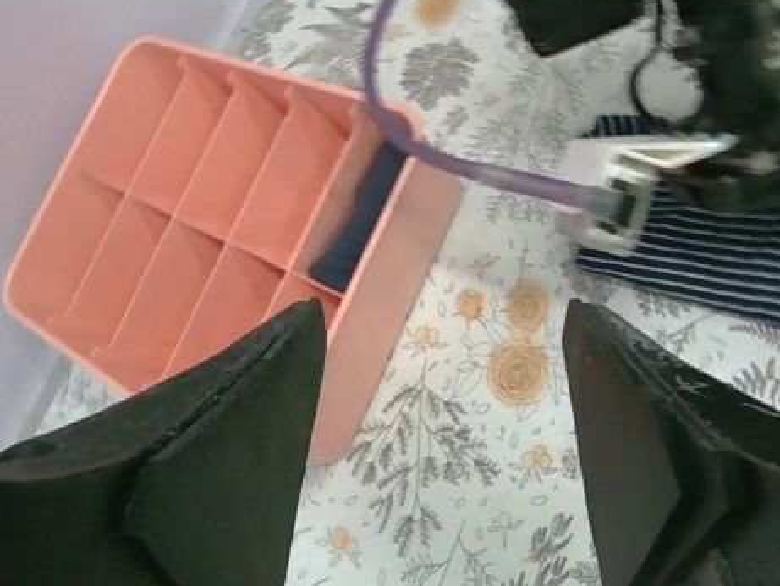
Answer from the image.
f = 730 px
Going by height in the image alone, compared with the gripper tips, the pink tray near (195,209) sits higher.
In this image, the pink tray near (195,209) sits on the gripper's left.
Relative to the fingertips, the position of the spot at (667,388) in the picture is lower.
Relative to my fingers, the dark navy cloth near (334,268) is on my left.
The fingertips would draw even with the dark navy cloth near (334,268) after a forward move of 19.9 centimeters.
